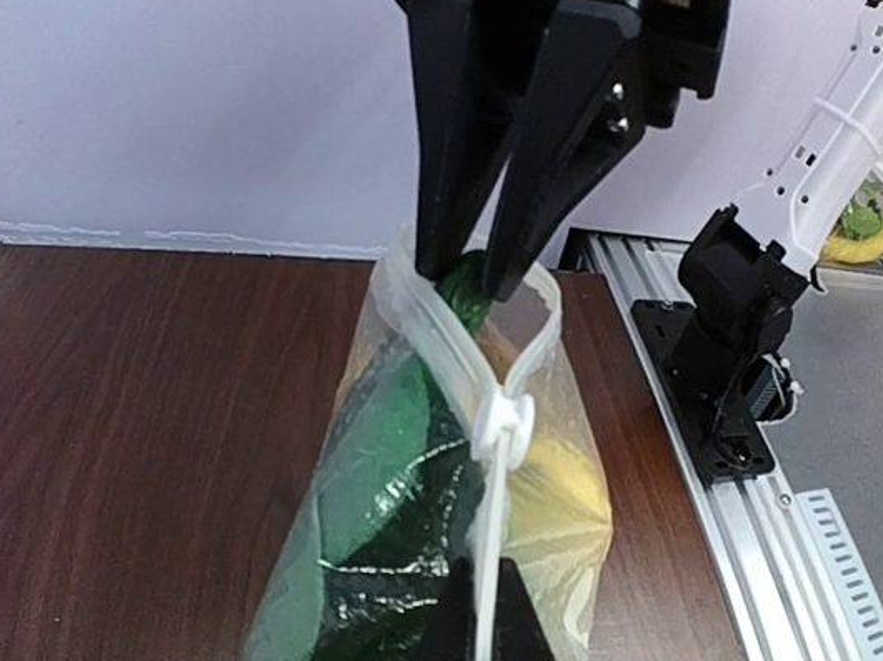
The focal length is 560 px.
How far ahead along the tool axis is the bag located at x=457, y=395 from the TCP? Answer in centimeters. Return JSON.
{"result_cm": 4}
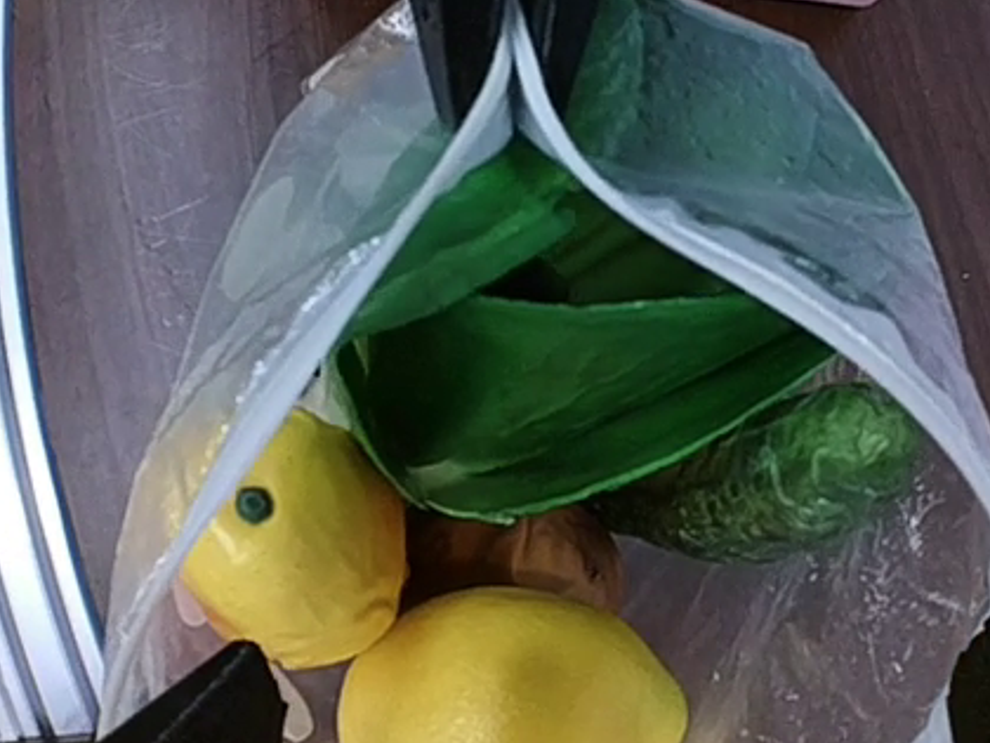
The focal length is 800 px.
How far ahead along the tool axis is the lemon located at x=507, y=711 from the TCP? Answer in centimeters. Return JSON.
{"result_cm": 3}
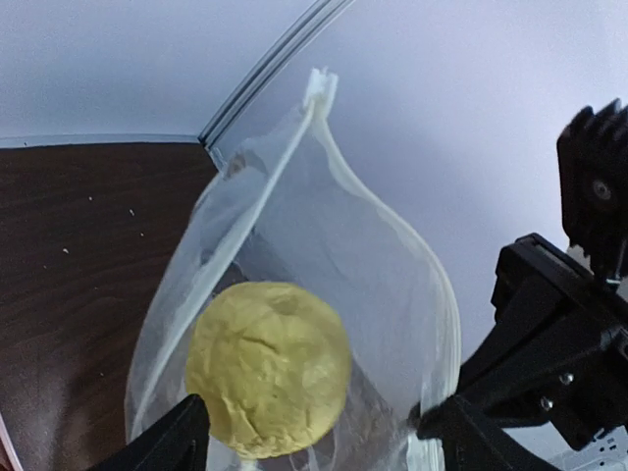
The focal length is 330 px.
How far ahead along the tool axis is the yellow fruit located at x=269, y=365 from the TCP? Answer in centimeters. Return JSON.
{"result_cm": 1}
